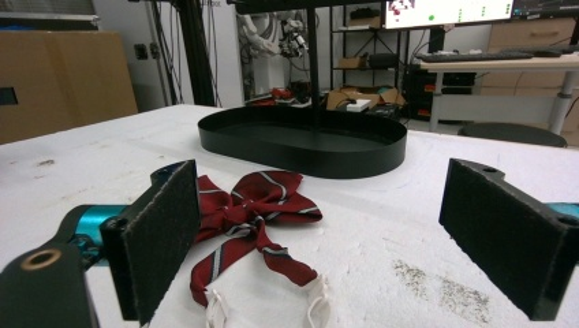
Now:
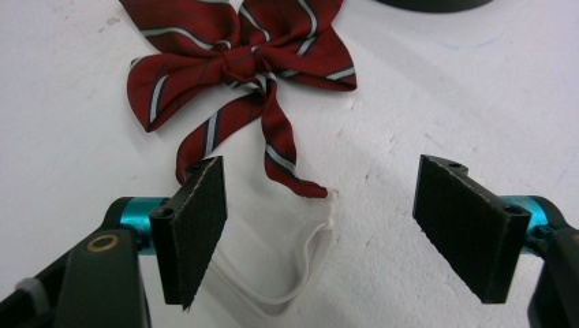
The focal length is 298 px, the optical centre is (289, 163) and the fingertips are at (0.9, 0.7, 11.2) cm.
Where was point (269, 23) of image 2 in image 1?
[253, 195]
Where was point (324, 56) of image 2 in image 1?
[295, 203]
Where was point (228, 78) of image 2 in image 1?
[227, 224]
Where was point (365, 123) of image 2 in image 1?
[336, 240]
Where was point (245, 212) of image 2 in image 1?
[251, 315]
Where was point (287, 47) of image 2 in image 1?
[268, 203]
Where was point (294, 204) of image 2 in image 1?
[293, 300]
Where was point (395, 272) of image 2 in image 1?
out of view
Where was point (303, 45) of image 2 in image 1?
[279, 202]
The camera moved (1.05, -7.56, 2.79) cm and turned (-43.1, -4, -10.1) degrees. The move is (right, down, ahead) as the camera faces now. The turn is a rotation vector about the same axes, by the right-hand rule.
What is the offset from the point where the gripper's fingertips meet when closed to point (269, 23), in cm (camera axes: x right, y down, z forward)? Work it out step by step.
In image 1: (253, 195)
Lens distortion: small
Without the rotation = (253, 195) rotated by (43.1, 4, 10.1) degrees = (286, -67)
Shift in y = -67 - 23 = -90 px
Pixels from centre = -67 - 163 = -230 px
Depth = (focal length * move down - pixels from centre * move ahead) / shift = (298 * (-7.56) - (-230) * 2.79) / (-90) = (-2252.88 - (-641.7)) / (-90) = -1611.18 / (-90) = 17.9 cm
Right of the camera = (x - centre x) * depth / focal length = (269 - 289) * 17.9 / 298 = -1.2 cm
Down from the camera = (y - centre y) * depth / focal length = (23 - 163) * 17.9 / 298 = -8.4 cm
Offset = (right, down, depth) - fingertips = (-1.2, -8.4, 17.9) - (0.9, 0.7, 11.2) = (-2.1, -9.1, 6.7) cm
Would closing now pinch that exact spot? no
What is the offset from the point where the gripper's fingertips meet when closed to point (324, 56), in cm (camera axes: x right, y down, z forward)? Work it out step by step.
In image 1: (295, 203)
Lens distortion: small
Without the rotation = (295, 203) rotated by (43.1, 4, 10.1) degrees = (335, -45)
Shift in y = -45 - 56 = -101 px
Pixels from centre = -45 - 163 = -208 px
Depth = (focal length * move down - pixels from centre * move ahead) / shift = (298 * (-7.56) - (-208) * 2.79) / (-101) = (-2252.88 - (-580.32)) / (-101) = -1672.56 / (-101) = 16.6 cm
Right of the camera = (x - centre x) * depth / focal length = (324 - 289) * 16.6 / 298 = 1.9 cm
Down from the camera = (y - centre y) * depth / focal length = (56 - 163) * 16.6 / 298 = -6.0 cm
Offset = (right, down, depth) - fingertips = (1.9, -6.0, 16.6) - (0.9, 0.7, 11.2) = (1.0, -6.7, 5.4) cm
Would closing now pinch that exact spot? no
